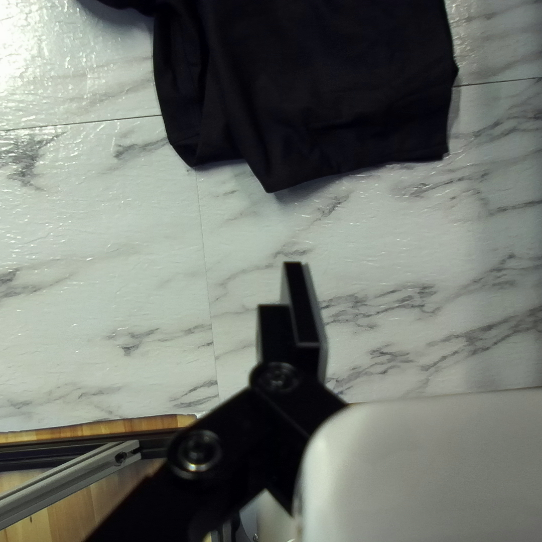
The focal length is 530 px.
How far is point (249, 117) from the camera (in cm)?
43.9
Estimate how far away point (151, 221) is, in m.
0.469
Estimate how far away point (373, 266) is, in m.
0.476
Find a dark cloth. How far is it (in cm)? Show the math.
Pixel: (305, 82)
Endpoints: (158, 96), (450, 96)
Size in the image = 450 - 158 = 292 px
Physical size ≈ 24.7 cm
Distance = focal length · physical size / size in the image = 530 · 24.7 / 292 = 44.8 cm
